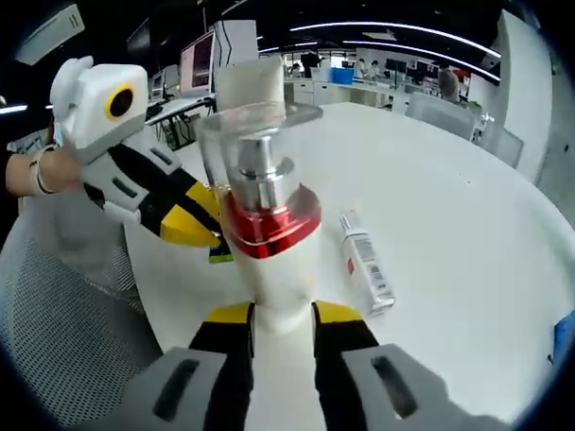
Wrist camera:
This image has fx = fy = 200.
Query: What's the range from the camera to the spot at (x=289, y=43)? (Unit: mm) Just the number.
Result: 4133
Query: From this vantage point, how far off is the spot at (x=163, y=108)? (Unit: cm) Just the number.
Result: 49.2
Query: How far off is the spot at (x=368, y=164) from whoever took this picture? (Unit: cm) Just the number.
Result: 37.2
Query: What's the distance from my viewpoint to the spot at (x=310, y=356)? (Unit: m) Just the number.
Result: 0.134
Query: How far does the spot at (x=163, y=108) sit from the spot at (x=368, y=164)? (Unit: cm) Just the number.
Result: 63.6
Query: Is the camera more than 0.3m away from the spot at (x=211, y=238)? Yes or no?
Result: No
